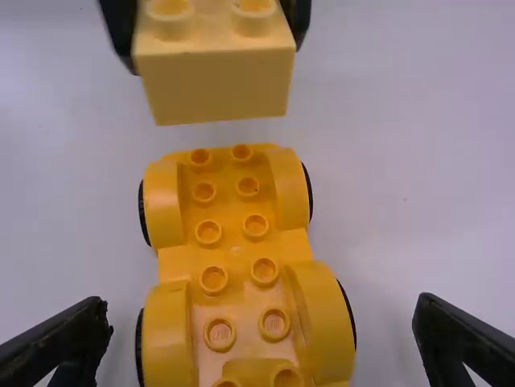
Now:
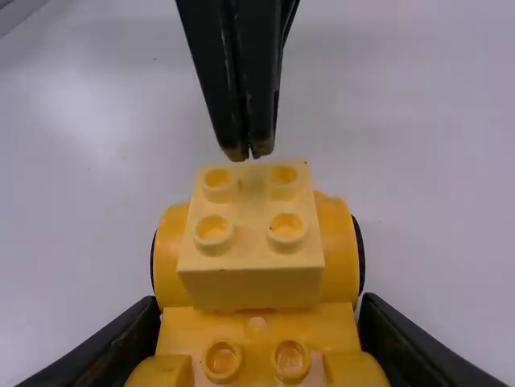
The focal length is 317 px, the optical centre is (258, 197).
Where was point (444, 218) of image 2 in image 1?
[362, 152]
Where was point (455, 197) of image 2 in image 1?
[370, 135]
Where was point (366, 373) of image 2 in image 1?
moved
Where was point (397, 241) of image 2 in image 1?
[328, 172]
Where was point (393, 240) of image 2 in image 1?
[326, 172]
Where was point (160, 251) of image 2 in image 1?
[147, 190]
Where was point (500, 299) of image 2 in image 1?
[399, 206]
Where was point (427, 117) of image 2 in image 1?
[348, 70]
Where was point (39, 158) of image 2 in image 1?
out of view
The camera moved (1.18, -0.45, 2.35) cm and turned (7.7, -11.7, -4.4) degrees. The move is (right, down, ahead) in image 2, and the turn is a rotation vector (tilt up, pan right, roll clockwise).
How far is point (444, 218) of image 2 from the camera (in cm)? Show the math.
In image 1: (362, 152)
Lens distortion: small
With the camera's turn undone = (362, 152) rotated by (-7.7, 11.7, 4.4) degrees = (441, 204)
Parallax in y = 204 - 218 = -14 px
Pixels from centre = 204 - 197 = 7 px
Depth = (focal length * move down - pixels from centre * move ahead) / parallax = (317 * (-0.45) - 7 * 2.35) / (-14) = (-142.65 - 16.45) / (-14) = -159.1 / (-14) = 11.4 cm
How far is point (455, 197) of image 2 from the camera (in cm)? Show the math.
In image 1: (370, 135)
Lens distortion: small
With the camera's turn undone = (370, 135) rotated by (-7.7, 11.7, 4.4) degrees = (450, 187)
Parallax in y = 187 - 197 = -10 px
Pixels from centre = 187 - 197 = -10 px
Depth = (focal length * move down - pixels from centre * move ahead) / parallax = (317 * (-0.45) - (-10) * 2.35) / (-10) = (-142.65 - (-23.5)) / (-10) = -119.15 / (-10) = 11.9 cm
